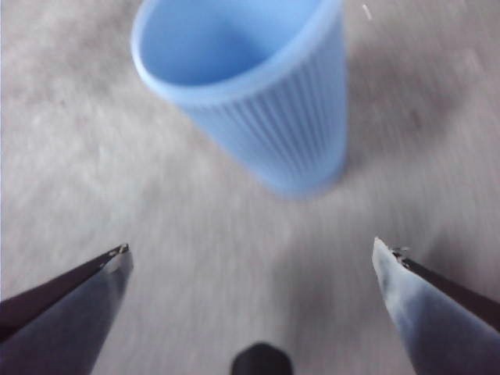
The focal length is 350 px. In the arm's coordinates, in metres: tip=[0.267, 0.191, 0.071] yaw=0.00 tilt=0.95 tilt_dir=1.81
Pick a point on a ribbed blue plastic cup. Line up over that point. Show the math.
Ribbed blue plastic cup: at (285, 89)
Where the gripper would land: (290, 293)
Offset right in the image ≈ 0.021 m
Offset up in the image ≈ 0.044 m
Image right, in the arm's axes = (cos(yaw), sin(yaw)) = (cos(0.00), sin(0.00)) = (1.000, 0.000)
Image up, in the arm's axes = (-sin(yaw), cos(yaw)) = (0.000, 1.000)
Move = offset right × image right + offset up × image up = 0.021 × (1.000, 0.000) + 0.044 × (0.000, 1.000) = (0.021, 0.044) m
Target = tip + move = (0.267, 0.191) + (0.021, 0.044) = (0.288, 0.235) m
Length of the move = √(0.021² + 0.044²) = 0.049 m
Already lined up (within 0.02 m)? 0.049 ≥ 0.02, so no
